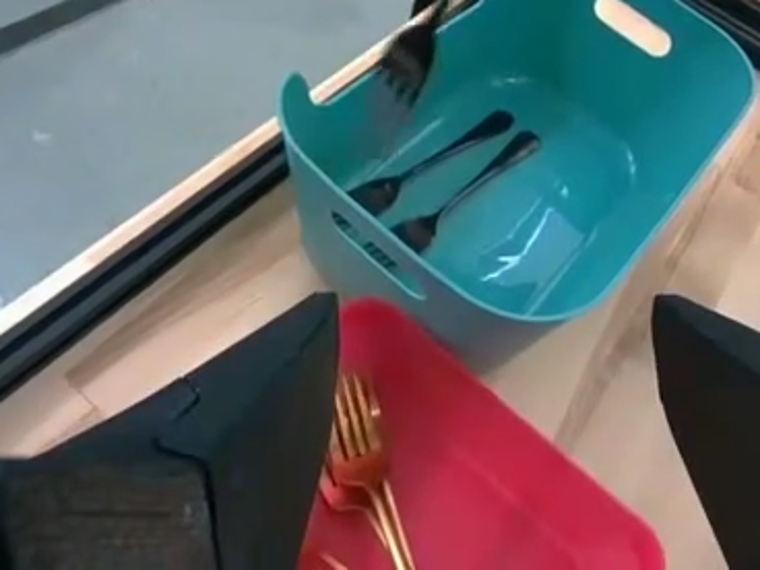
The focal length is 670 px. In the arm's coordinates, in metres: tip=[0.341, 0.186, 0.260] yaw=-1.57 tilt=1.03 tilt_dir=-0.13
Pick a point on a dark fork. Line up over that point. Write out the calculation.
Dark fork: pixel (525, 143)
Where the gripper would land: below the picture
Offset right in the picture ≈ 0.106 m
Offset up in the picture ≈ 0.287 m
Picture right, in the arm's axes = (cos(yaw), sin(yaw)) = (cos(-1.57), sin(-1.57)) = (0.001, -1.000)
Picture up, in the arm's axes = (-sin(yaw), cos(yaw)) = (1.000, 0.001)
Move = offset right * picture right + offset up * picture up = 0.106 * (0.001, -1.000) + 0.287 * (1.000, 0.001) = (0.287, -0.106) m
New position = tip + move = (0.341, 0.186) + (0.287, -0.106) = (0.628, 0.080) m
Distance to move = sqrt(0.287^2 + (-0.106)^2) = 0.306 m
Lined up already (within 0.02 m)? 0.306 >= 0.02, so no
